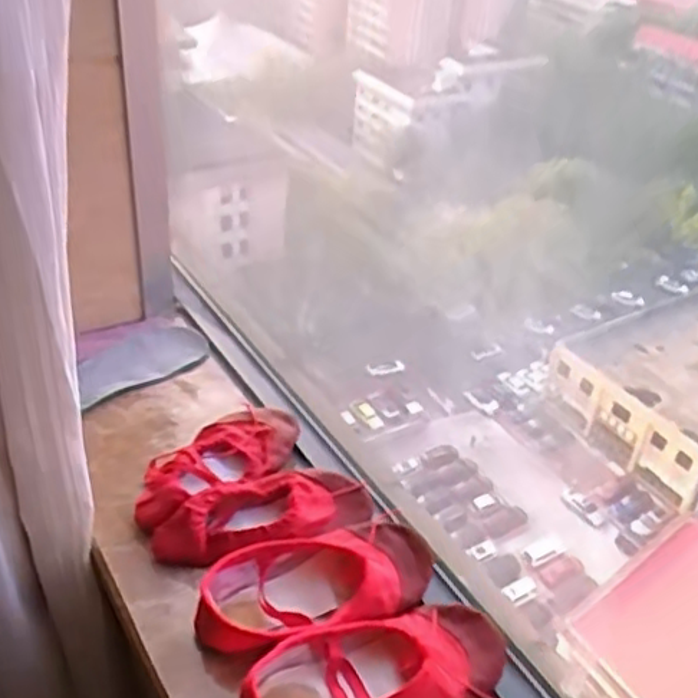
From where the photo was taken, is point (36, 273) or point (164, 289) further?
point (164, 289)

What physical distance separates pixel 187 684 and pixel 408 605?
6.32 inches

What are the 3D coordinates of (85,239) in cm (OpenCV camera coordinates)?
(-28.7, -12.0, 88.1)

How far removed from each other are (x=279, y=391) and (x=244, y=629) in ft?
1.641

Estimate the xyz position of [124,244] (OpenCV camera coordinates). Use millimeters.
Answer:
(-253, -117, 908)

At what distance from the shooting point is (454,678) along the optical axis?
0.524 m

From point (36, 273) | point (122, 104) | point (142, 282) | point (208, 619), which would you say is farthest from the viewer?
point (142, 282)

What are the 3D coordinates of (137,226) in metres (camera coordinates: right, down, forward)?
(-0.235, -0.136, 0.898)

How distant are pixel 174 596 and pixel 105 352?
30.0cm

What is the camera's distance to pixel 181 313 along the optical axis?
3.097 feet

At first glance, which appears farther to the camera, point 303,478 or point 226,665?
point 303,478

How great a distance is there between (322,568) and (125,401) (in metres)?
0.282

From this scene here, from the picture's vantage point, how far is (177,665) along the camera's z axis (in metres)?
0.553

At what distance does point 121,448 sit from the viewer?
729mm

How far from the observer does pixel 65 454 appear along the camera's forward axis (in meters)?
0.580

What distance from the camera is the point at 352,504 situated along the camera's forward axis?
2.157 feet

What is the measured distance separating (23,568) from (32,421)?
7.24 inches

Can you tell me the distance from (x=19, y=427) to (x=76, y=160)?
319 mm

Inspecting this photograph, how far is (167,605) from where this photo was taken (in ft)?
1.948

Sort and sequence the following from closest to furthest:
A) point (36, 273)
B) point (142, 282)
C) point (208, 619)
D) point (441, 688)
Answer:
1. point (36, 273)
2. point (441, 688)
3. point (208, 619)
4. point (142, 282)

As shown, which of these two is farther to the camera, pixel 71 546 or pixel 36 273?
pixel 71 546

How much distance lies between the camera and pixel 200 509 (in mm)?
615

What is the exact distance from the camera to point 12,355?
20.82 inches
